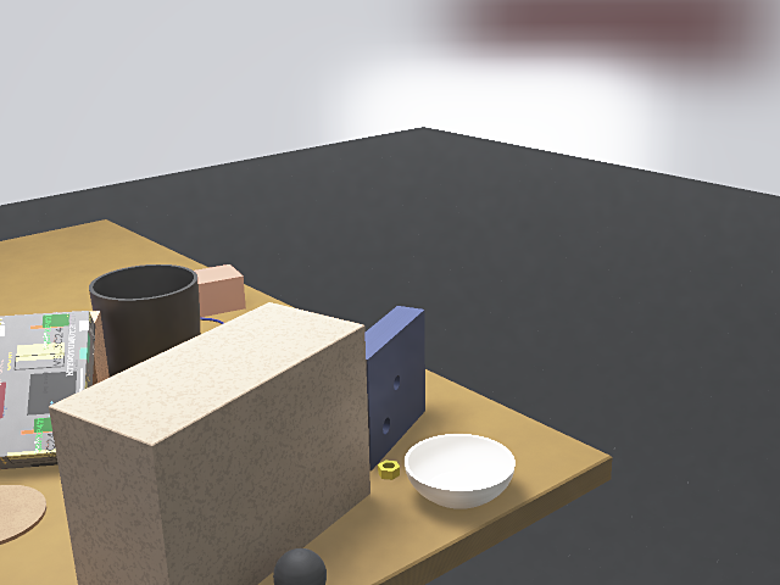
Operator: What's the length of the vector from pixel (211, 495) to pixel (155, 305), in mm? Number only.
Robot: 438
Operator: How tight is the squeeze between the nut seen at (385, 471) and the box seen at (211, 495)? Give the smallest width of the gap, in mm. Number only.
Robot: 28
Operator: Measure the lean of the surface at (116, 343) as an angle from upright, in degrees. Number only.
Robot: 3
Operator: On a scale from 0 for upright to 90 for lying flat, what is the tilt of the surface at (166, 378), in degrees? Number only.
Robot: 90
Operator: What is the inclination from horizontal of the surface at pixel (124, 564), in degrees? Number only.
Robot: 90
